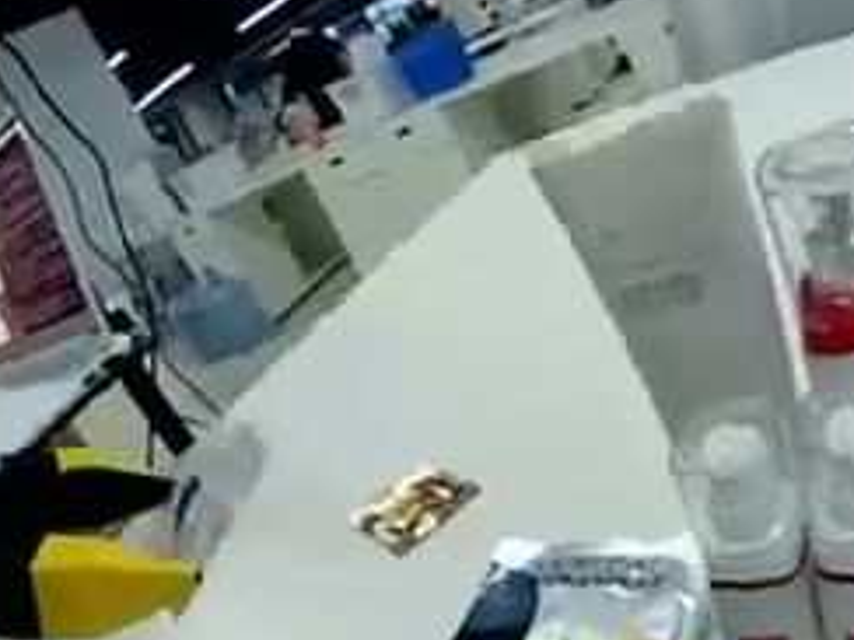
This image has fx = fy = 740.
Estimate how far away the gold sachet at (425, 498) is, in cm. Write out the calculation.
Real size ≈ 6.6 cm
Endpoints: (372, 541), (458, 474)
Size in pixels = √((458 - 372)² + (541 - 474)²) = 109 px
Distance = focal length × real size / size in pixels = 740 × 6.6 / 109 = 44.8 cm
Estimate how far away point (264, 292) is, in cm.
393.7
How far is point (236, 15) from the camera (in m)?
5.354
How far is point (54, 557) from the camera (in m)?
0.192
